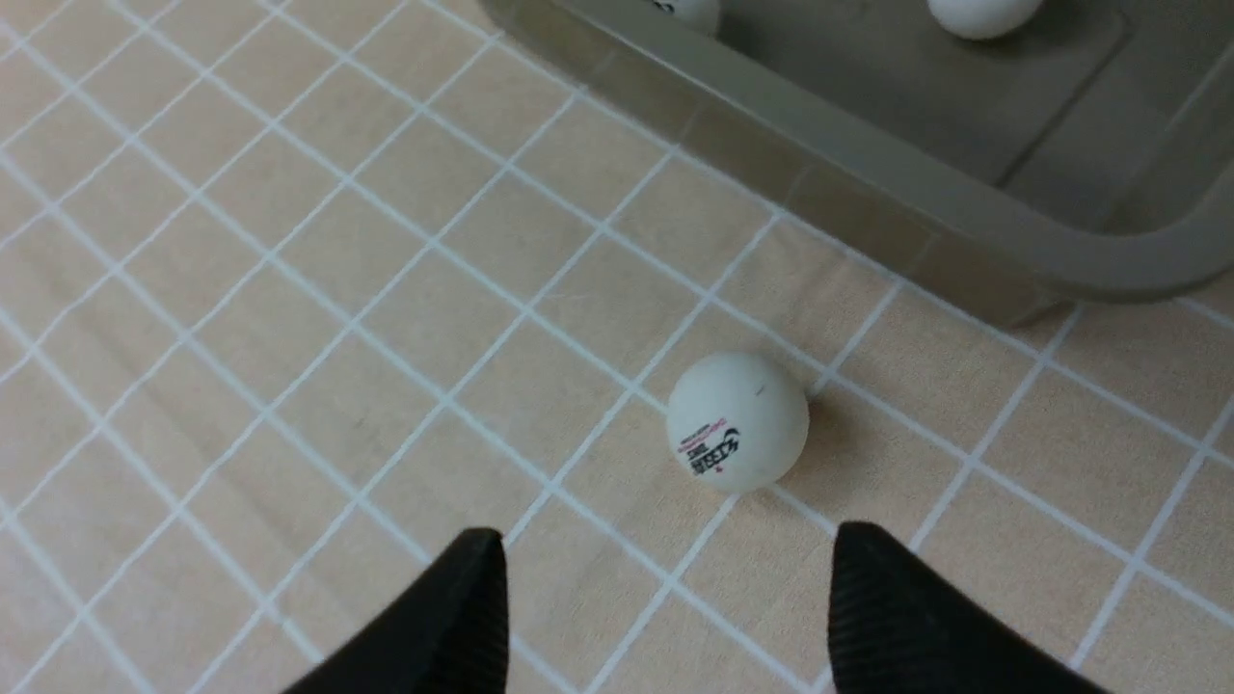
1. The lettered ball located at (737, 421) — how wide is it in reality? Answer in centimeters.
Around 4.0 centimeters, I'd say.
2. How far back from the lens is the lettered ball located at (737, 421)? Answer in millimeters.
Somewhere near 234 millimeters.
